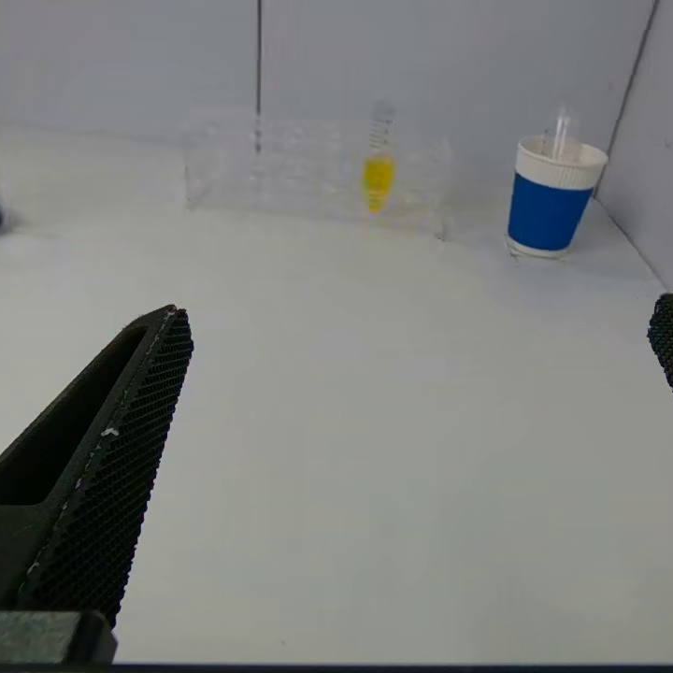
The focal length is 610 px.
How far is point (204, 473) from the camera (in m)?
0.295
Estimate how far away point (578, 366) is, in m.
0.410
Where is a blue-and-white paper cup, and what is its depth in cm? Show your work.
Location: (553, 183)
Edge pixels: (543, 257), (561, 162)
Size in pixels = sqrt((561 - 543)**2 + (257 - 162)**2) = 97 px
True size ~ 8.5 cm
Distance = focal length * true size / size in pixels = 610 * 8.5 / 97 = 53.5 cm
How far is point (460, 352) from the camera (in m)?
0.409
